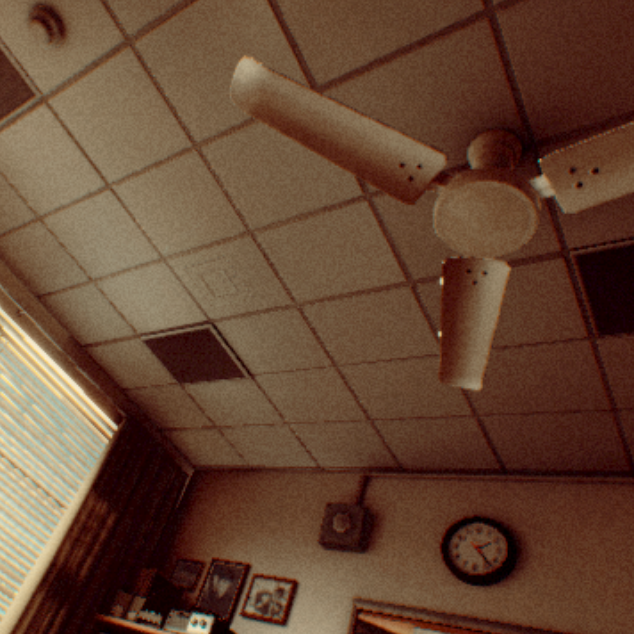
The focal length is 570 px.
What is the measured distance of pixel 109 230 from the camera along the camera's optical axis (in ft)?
10.8

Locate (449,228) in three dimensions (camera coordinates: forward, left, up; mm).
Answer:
(2165, -450, 315)

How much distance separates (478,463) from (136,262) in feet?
8.40

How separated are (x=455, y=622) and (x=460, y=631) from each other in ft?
0.16

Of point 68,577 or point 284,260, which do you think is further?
point 68,577

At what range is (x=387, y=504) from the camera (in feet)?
13.5

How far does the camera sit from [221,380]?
4.06 meters

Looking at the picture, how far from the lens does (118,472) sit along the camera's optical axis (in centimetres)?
424

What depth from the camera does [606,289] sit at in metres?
2.77

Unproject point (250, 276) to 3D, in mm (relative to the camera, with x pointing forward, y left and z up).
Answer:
(3276, 407, 232)

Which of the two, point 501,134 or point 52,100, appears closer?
point 501,134

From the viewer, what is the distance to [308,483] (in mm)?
4535

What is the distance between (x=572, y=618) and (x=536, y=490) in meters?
0.76

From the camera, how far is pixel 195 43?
2383mm

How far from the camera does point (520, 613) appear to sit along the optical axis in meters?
3.29

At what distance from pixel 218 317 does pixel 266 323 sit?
13.0 inches

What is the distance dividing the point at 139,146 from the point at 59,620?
3.13m

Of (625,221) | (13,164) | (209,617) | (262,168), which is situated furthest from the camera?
(209,617)

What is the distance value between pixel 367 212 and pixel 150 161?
114 centimetres

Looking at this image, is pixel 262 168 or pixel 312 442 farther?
pixel 312 442

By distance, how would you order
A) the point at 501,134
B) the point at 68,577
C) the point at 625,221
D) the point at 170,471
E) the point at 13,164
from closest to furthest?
1. the point at 501,134
2. the point at 625,221
3. the point at 13,164
4. the point at 68,577
5. the point at 170,471

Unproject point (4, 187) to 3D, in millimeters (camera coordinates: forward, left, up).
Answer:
(3273, 1955, 810)

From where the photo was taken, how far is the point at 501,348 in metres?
3.19
